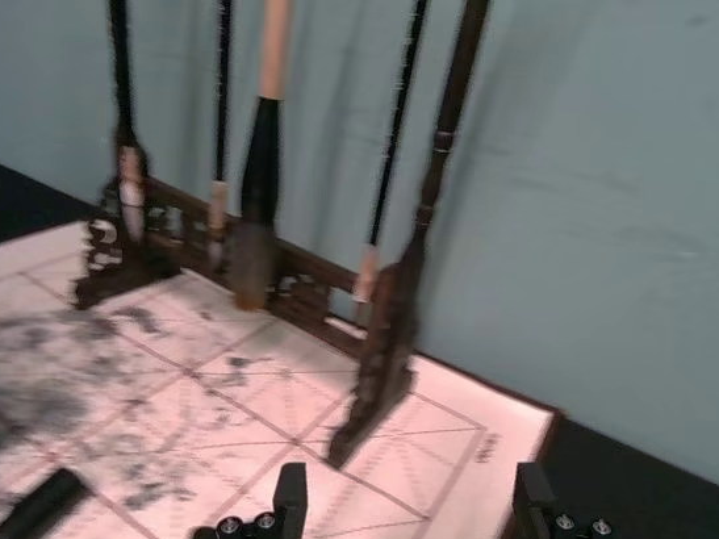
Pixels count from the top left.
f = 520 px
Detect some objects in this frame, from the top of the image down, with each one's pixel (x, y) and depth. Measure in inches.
1. calligraphy brush: [132, 164], 14.5 in
2. calligraphy brush: [217, 208], 13.5 in
3. dark wooden brush stand: [176, 235], 16.9 in
4. calligraphy brush: [254, 241], 12.6 in
5. calligraphy brush: [364, 284], 12.1 in

